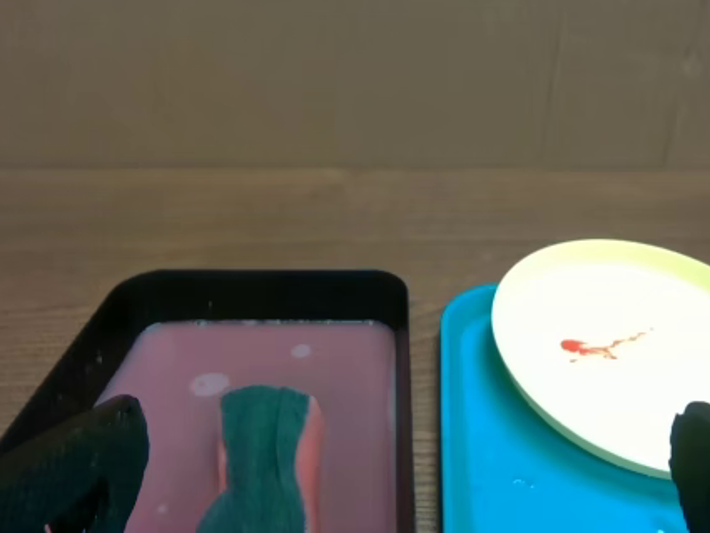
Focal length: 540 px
Input: Relative to the gripper's current aim, how far over and up or down is the sponge at 266,502? Use mm. No need to be exact.
Output: The offset is 61 mm to the left and 131 mm down.
Input: What's the forward offset of the sponge at 266,502 from the fingertips along the tool axis? Use mm. No need to be exact.
Output: 85 mm from the fingertips.
